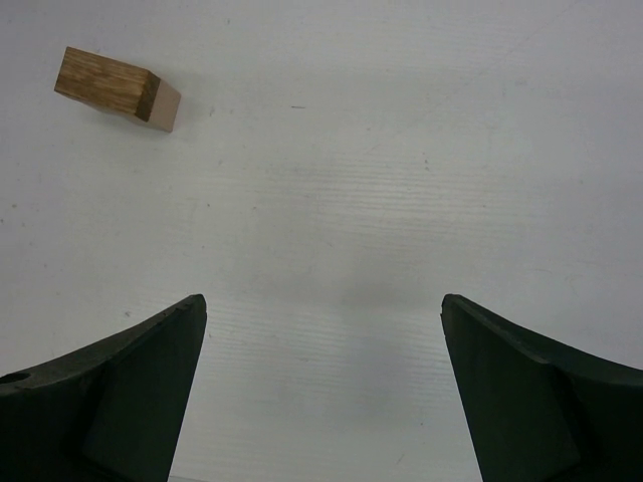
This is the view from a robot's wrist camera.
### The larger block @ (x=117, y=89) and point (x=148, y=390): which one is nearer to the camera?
point (x=148, y=390)

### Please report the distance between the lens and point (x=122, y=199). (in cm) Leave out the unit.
28.2

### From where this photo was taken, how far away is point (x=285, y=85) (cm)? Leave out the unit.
27.0

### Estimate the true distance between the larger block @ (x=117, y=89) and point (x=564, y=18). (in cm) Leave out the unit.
28.5

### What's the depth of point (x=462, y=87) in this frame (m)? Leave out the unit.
0.257

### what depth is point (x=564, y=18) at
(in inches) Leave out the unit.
9.9

